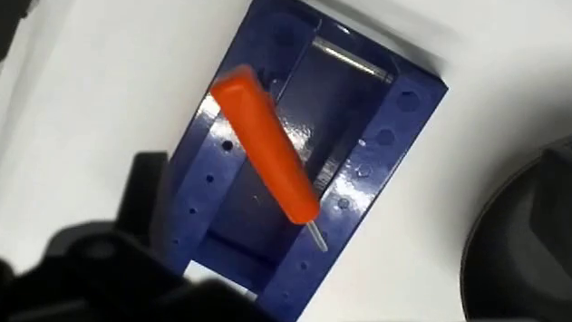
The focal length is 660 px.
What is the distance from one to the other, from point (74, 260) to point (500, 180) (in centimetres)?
30.5

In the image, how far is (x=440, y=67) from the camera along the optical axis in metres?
0.359

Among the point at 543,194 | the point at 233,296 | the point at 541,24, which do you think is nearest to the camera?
the point at 233,296

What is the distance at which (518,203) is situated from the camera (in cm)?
37.3

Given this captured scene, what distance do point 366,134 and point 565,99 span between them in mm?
107

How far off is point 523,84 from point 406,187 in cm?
8.2

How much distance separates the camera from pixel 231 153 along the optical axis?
35.3cm

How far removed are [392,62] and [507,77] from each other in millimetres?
63

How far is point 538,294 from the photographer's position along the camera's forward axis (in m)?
0.396

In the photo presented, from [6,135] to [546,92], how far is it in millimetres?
310

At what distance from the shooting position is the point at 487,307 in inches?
15.37

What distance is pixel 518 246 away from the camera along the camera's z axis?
38.7cm

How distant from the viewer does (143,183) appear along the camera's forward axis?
0.442 ft

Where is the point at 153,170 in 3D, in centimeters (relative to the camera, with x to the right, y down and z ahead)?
(-2.9, 0.2, 14.2)

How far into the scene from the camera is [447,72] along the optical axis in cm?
35.9

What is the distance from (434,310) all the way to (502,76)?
0.142m

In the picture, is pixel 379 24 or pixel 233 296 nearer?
pixel 233 296

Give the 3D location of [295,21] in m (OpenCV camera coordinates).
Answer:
(0.005, -0.072, 0.341)

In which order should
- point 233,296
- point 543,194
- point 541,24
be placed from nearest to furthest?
point 233,296
point 543,194
point 541,24

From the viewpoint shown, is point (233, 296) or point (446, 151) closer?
point (233, 296)

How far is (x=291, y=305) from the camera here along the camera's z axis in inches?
14.86

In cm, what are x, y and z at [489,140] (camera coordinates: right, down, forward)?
(11.0, -1.1, 36.7)
